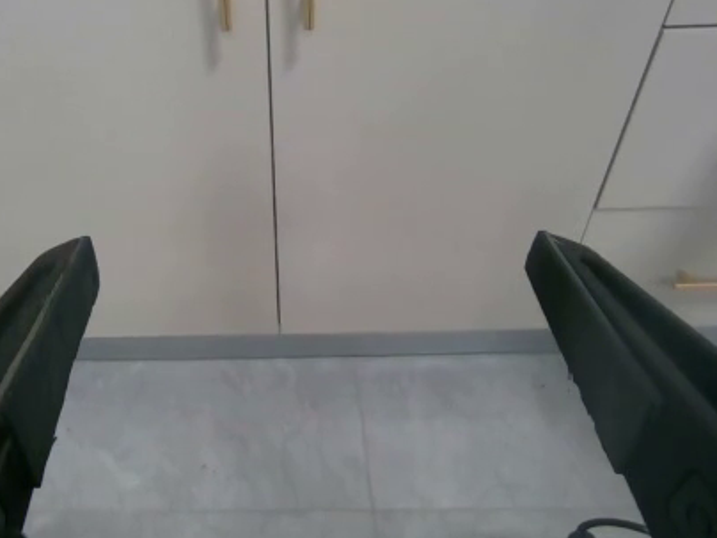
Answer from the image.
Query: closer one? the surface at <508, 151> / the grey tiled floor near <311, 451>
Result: the surface at <508, 151>
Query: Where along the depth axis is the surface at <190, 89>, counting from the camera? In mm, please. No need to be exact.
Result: 620 millimetres
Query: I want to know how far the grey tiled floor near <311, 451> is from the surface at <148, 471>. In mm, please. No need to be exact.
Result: 244 millimetres
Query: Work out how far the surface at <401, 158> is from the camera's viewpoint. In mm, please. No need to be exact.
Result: 716 millimetres
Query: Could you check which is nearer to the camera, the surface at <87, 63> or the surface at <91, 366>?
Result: the surface at <87, 63>
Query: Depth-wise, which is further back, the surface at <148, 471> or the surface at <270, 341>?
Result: the surface at <270, 341>
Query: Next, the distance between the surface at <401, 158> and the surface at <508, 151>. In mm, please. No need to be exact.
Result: 128 millimetres
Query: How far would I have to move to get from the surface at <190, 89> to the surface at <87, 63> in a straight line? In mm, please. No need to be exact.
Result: 112 millimetres
